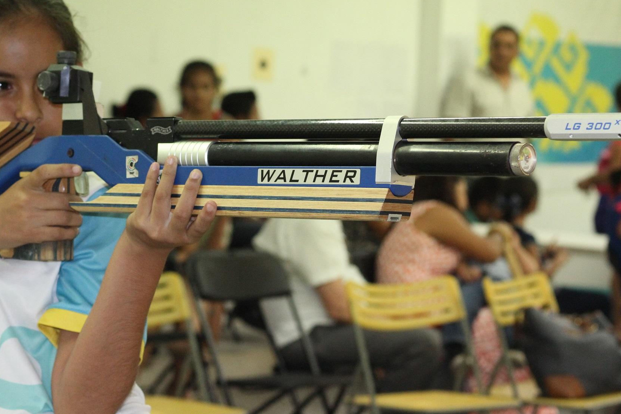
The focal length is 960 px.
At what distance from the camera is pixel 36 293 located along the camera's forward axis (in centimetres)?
107

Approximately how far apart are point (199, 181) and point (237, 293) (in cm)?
248

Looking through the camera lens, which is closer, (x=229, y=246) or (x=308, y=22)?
(x=229, y=246)

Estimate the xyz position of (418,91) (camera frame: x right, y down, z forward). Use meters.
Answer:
(0.85, -0.91, 7.64)

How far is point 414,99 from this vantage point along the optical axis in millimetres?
7617

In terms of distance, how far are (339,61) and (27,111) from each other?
602 centimetres

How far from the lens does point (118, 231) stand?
1.16m

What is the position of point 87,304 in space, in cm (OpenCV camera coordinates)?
(-25, 11, 107)

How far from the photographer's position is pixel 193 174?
3.01 ft

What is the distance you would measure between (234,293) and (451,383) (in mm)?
1201

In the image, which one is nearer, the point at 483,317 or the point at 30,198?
the point at 30,198

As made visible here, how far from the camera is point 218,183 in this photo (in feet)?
3.02

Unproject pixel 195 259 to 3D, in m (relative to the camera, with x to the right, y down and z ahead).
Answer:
(-0.40, 0.18, 3.34)

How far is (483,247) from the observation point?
13.6 ft

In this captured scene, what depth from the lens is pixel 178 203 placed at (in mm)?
919

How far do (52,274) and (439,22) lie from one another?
671cm

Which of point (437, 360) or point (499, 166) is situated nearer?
point (499, 166)

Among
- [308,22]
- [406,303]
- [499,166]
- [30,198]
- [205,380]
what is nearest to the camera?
[499,166]

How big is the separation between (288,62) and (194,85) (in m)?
1.50

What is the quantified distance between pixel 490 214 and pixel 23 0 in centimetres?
400

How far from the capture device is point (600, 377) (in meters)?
3.51

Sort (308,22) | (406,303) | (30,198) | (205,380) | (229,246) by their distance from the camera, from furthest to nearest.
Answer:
(308,22) → (229,246) → (406,303) → (205,380) → (30,198)

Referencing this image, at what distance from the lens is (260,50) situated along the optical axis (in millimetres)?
6603
